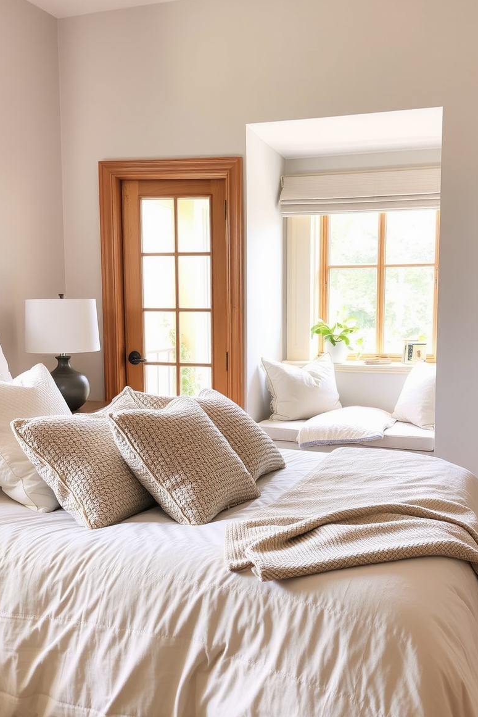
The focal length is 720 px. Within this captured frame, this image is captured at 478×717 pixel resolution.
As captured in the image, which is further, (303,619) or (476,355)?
(476,355)

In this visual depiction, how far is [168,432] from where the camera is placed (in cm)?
211

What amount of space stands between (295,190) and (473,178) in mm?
1579

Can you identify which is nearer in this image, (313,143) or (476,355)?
(476,355)

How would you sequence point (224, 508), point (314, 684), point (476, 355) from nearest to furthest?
point (314, 684), point (224, 508), point (476, 355)

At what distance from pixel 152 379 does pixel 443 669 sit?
3410mm

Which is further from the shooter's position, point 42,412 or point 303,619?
point 42,412

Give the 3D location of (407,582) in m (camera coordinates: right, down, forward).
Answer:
(0.37, 0.49, 1.55)

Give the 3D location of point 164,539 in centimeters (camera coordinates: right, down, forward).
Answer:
(-19, 46, 181)

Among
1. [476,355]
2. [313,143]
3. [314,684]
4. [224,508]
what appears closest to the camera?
[314,684]

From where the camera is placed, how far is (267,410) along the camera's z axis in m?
4.89

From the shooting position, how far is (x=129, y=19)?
431 centimetres

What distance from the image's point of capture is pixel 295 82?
4062 mm

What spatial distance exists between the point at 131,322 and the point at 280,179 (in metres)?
1.55

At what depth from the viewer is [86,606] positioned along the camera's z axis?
5.55ft

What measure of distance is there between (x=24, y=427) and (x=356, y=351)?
3.56 meters

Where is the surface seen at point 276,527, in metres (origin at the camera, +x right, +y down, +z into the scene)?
(0.10, 0.44, 1.84)

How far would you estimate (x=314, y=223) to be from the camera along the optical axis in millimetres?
5319

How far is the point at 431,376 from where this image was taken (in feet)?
15.0

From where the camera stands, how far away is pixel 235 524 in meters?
1.87

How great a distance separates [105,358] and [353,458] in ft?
7.63

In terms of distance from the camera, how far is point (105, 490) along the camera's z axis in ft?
6.58

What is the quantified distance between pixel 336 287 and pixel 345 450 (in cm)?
274
